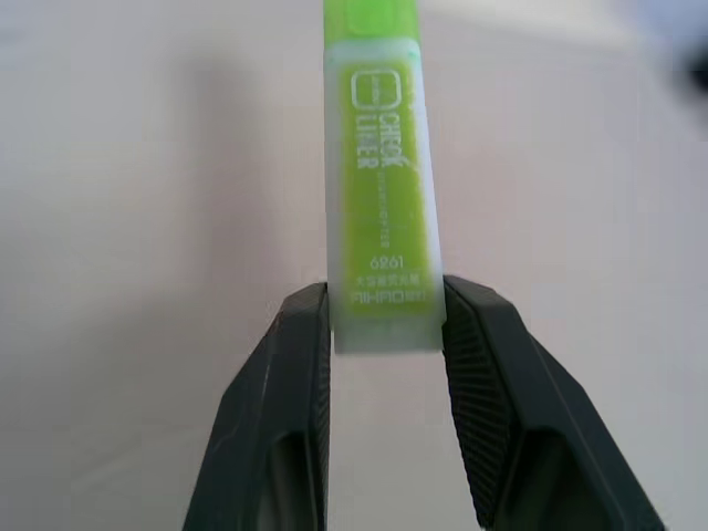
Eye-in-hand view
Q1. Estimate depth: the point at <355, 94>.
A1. 9.4 cm

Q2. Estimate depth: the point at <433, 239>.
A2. 8.8 cm

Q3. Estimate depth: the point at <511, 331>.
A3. 6.9 cm

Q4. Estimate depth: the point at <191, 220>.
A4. 14.6 cm

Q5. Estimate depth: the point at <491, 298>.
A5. 7.7 cm

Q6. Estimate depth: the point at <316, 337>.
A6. 6.9 cm

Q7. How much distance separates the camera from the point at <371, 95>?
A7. 9.4 cm

